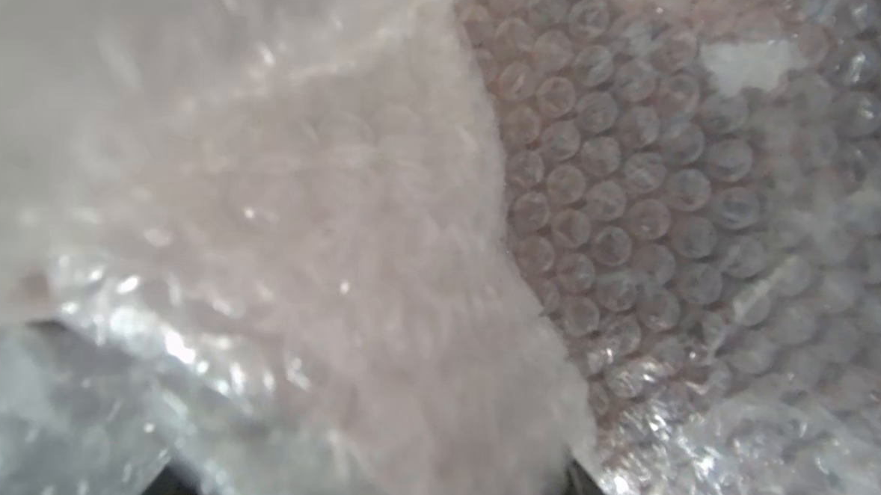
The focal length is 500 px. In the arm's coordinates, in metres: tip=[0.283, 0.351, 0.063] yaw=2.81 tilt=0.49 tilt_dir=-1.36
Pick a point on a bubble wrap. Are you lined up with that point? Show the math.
Bubble wrap: at (790, 40)
Going straight down, the gripper lands at: (418, 358)
Gap right in the picture ≈ 0.087 m
Gap up in the picture ≈ 0.080 m
Picture right, in the arm's axes = (cos(yaw), sin(yaw)) = (cos(2.81), sin(2.81)) = (-0.946, 0.326)
Picture up, in the arm's axes = (-sin(yaw), cos(yaw)) = (-0.326, -0.946)
Move = gap right × picture right + gap up × picture up = 0.087 × (-0.946, 0.326) + 0.080 × (-0.326, -0.946) = (-0.108, -0.047) m
Goal = tip + move = (0.283, 0.351) + (-0.108, -0.047) = (0.175, 0.304) m
Distance to move = √((-0.108)² + (-0.047)²) = 0.118 m
Lined up (within 0.02 m)? 0.118 ≥ 0.02, so no
